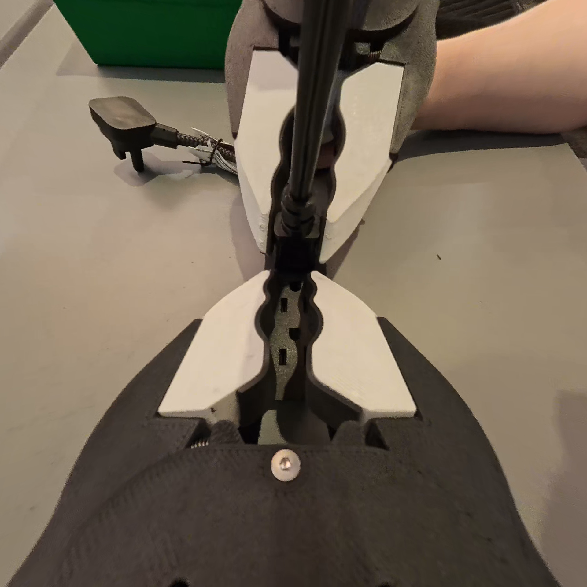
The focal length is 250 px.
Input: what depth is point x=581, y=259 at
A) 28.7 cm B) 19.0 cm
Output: B
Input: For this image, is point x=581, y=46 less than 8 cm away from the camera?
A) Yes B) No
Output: B
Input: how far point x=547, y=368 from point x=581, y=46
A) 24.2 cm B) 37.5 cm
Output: A
